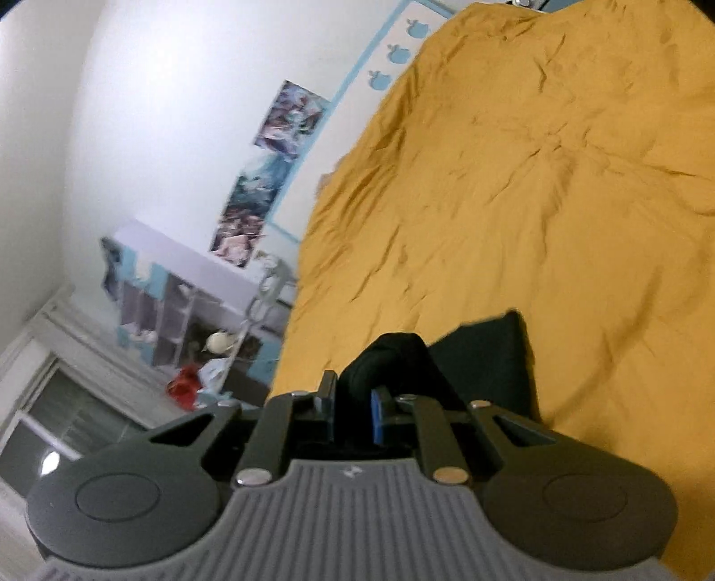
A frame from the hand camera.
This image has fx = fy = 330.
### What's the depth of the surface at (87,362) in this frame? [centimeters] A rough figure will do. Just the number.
219

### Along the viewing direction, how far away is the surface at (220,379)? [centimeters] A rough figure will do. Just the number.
214

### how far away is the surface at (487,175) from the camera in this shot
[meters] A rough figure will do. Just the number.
0.51

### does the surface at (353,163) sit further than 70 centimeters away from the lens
Yes

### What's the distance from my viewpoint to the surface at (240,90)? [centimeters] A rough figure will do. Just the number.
149

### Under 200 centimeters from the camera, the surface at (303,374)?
Yes

